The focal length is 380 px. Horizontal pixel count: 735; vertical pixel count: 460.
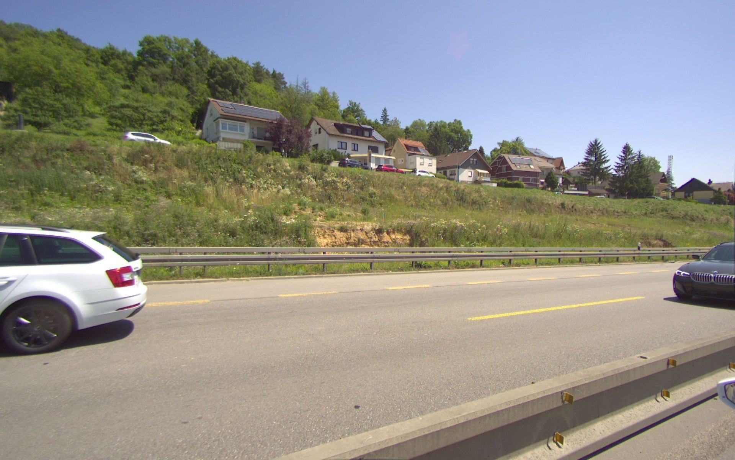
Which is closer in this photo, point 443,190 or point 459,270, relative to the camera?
point 459,270

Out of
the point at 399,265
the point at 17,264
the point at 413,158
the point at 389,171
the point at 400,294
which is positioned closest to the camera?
the point at 17,264

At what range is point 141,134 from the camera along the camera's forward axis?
2839cm

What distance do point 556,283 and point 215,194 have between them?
2275 cm

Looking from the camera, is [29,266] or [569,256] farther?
[569,256]

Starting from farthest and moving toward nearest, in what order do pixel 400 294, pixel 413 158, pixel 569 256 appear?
pixel 413 158
pixel 569 256
pixel 400 294

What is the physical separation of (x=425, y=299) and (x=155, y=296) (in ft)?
17.2

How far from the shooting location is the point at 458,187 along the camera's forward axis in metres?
51.8

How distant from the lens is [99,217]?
43.6 feet

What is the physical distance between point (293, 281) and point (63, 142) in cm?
2329

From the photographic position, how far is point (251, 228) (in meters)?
16.1

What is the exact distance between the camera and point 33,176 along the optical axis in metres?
20.7

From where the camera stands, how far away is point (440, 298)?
8.44 metres

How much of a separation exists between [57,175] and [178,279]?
74.3 feet

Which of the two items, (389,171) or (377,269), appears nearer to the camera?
(377,269)

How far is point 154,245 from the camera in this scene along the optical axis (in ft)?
16.8

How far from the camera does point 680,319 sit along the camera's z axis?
679 centimetres

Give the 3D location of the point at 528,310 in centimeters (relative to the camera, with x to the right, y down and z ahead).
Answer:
(307, 144, 733)

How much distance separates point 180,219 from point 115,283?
10763 mm

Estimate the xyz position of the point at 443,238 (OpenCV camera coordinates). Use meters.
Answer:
(4.31, 0.34, 22.06)

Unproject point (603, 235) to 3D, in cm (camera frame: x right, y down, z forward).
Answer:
(1969, 24, 3185)

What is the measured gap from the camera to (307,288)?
9.46m

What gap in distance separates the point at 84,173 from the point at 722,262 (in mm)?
29151
